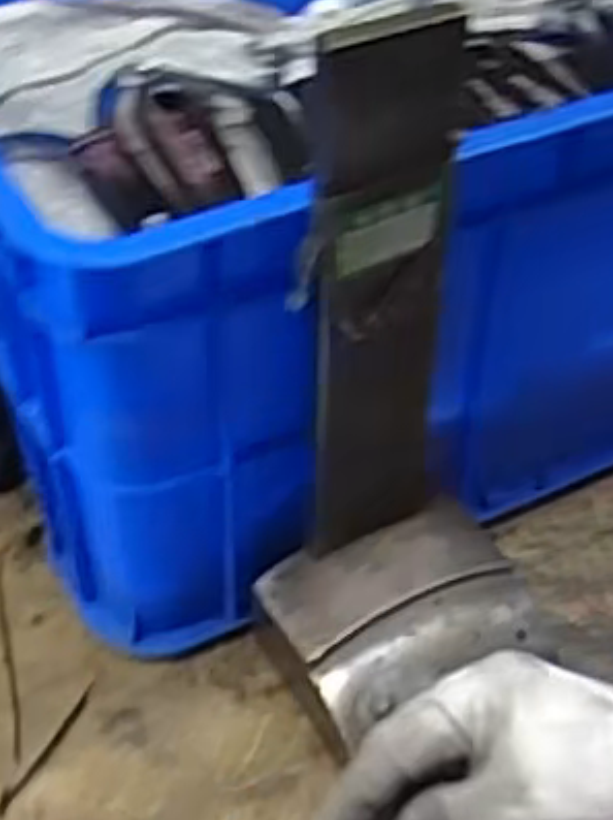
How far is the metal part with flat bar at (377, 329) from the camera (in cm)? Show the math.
Edges: (330, 32), (410, 700)
Actual span ~ 23.7 cm
Span in the image = sqrt((410 - 330)**2 + (700 - 32)**2) = 673 px
Focal length ~ 1250 px
Depth = focal length * actual span / span in the image = 1250 * 23.7 / 673 = 44.0 cm
